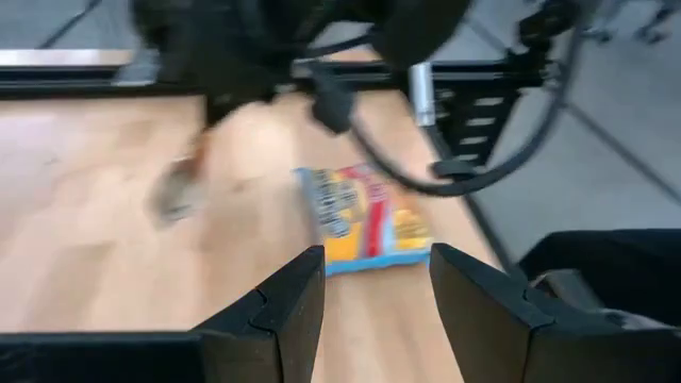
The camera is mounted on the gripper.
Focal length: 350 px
the noodle packet located at [362, 216] depth along approach from the fingertips (centimeters): 19.5
